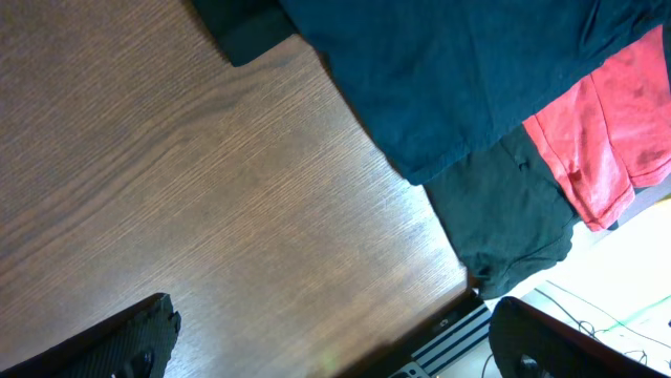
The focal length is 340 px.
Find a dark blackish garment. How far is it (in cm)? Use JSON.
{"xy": [506, 214], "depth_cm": 34.0}
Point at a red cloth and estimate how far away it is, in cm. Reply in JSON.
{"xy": [600, 131], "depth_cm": 31.5}
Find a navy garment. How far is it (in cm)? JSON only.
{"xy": [451, 67], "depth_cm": 25.9}
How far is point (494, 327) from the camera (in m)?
0.094
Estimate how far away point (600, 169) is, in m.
0.325
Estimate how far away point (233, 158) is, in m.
0.270
